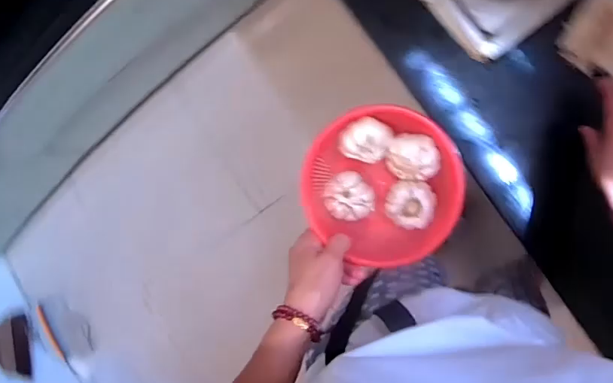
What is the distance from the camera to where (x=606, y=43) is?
53.3 cm

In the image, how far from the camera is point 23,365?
4.835ft

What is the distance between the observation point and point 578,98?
569 mm

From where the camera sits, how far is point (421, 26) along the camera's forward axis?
610 millimetres

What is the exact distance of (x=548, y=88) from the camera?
58.0cm

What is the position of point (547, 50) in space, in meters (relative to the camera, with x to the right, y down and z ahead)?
(0.339, -0.196, 0.570)

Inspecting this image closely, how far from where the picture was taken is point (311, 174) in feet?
1.701

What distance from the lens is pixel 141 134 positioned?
5.151 ft

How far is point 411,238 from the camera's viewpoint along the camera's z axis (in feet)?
1.741

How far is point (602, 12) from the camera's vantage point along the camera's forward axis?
1.722 ft

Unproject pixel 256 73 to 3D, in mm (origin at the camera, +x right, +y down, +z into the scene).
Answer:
(-167, -374, 1448)

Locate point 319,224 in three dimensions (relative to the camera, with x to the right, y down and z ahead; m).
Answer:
(0.014, 0.037, 0.520)
